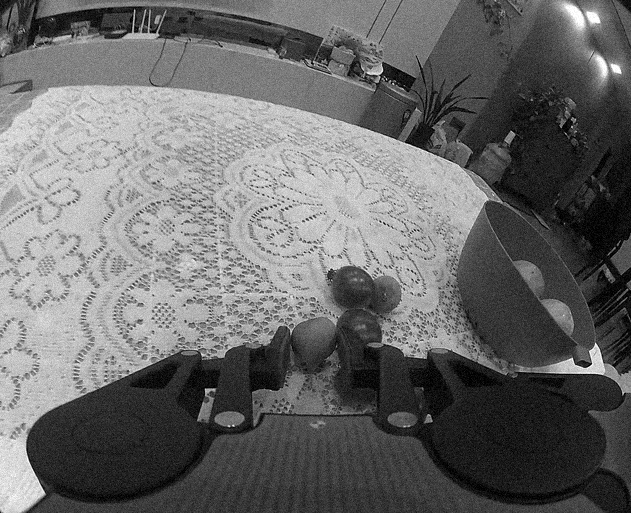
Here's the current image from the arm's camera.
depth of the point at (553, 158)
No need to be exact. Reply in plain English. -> Along the camera's viewing axis, the point at (553, 158) is 7 ft out.
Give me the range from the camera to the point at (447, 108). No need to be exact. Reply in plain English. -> The point at (447, 108) is at a depth of 6 ft.
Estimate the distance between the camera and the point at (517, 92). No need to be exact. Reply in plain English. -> The distance between the lens and the point at (517, 92) is 6 ft.
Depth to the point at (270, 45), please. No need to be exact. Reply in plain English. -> Along the camera's viewing axis, the point at (270, 45) is 5 ft out.
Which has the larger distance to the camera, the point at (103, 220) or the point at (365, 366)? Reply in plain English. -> From the camera's viewpoint, the farther of the point at (103, 220) and the point at (365, 366) is the point at (103, 220).
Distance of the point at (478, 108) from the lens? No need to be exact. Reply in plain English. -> Along the camera's viewing axis, the point at (478, 108) is 7 ft out.
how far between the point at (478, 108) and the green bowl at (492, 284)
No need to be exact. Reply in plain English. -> The distance from the point at (478, 108) to the green bowl at (492, 284) is 8 ft.
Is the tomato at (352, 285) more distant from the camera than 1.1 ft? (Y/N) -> N
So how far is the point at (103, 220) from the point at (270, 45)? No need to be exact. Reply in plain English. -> The distance separating the point at (103, 220) and the point at (270, 45) is roughly 6 ft.
